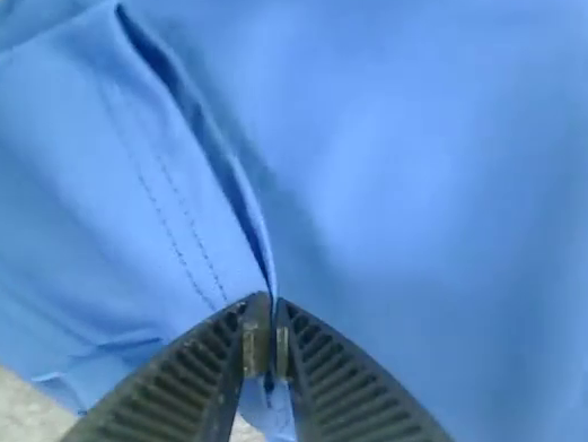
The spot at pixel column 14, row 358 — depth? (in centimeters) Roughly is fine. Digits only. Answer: 15
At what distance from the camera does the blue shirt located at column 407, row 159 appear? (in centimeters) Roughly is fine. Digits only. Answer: 15
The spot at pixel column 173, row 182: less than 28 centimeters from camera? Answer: Yep
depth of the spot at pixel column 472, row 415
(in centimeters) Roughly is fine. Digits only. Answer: 17
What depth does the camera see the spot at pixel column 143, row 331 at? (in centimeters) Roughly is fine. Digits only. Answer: 15
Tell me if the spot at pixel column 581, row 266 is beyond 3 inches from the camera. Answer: Yep
